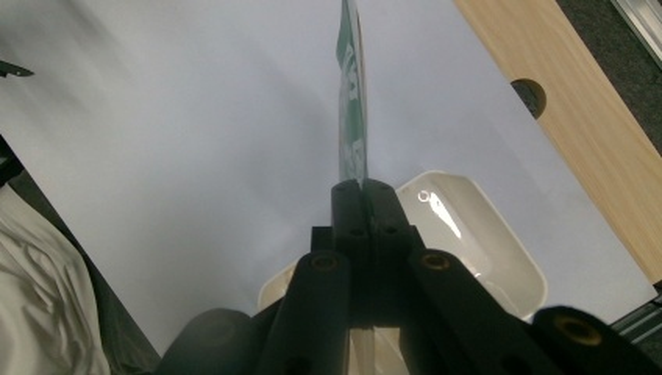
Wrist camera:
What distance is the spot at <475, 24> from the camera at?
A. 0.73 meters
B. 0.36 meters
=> B
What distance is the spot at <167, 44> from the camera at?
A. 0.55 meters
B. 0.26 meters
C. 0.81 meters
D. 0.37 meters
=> D
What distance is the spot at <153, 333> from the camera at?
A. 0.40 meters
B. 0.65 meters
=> A
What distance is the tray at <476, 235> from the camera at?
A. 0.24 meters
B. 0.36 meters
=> B
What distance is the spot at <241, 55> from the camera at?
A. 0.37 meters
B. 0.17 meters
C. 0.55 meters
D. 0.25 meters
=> A
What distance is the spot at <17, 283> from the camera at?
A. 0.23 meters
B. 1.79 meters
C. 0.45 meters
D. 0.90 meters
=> C
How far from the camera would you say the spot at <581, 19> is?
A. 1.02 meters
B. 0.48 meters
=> A
